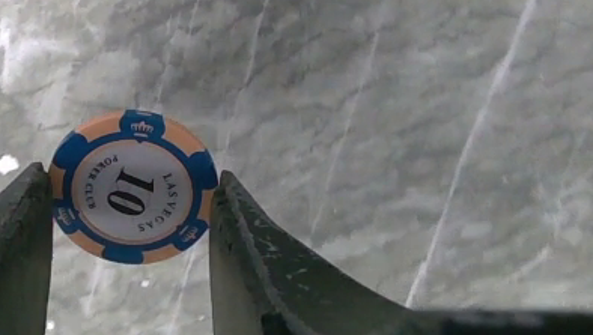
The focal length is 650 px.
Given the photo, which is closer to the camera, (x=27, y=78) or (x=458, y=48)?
(x=27, y=78)

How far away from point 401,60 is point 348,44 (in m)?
0.017

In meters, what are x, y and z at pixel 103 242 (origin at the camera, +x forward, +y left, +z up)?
(0.150, 0.046, -0.018)

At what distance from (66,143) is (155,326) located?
0.105 m

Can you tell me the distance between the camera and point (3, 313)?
89mm

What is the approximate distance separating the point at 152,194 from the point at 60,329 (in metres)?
0.099

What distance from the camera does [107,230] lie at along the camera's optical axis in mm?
148

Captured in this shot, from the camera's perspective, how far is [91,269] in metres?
0.209

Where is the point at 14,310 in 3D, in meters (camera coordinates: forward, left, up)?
(0.096, 0.043, -0.022)

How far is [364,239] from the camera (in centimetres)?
22.4

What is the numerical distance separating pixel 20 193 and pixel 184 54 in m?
0.082

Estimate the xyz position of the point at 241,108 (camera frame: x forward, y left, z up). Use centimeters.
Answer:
(19.6, 1.7, 1.8)

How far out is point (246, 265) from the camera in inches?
3.66

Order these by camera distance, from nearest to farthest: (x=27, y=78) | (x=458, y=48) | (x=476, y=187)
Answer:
(x=27, y=78)
(x=458, y=48)
(x=476, y=187)

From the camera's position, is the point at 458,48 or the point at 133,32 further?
the point at 458,48

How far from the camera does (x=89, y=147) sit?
138 millimetres

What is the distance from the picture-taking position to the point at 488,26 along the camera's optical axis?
0.201m

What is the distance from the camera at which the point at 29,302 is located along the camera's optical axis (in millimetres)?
106

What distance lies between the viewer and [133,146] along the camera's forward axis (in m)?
0.140

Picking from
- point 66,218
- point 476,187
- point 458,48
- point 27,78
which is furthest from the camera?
point 476,187

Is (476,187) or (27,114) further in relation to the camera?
(476,187)

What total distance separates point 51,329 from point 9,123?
0.076 meters
